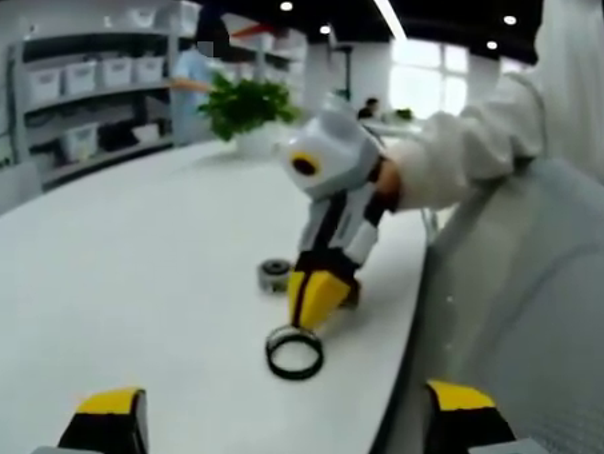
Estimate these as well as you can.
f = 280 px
(1) What's the z-distance of the spot at (378, 46) from the camera?
Solution: The depth is 4.50 m.
(2) I'd like the distance from the camera to the spot at (435, 50).
Solution: 4.06 m, roughly.
(3) How long would a straight line from the spot at (378, 46) to the spot at (270, 32) be?
Solution: That's roughly 2.20 m.
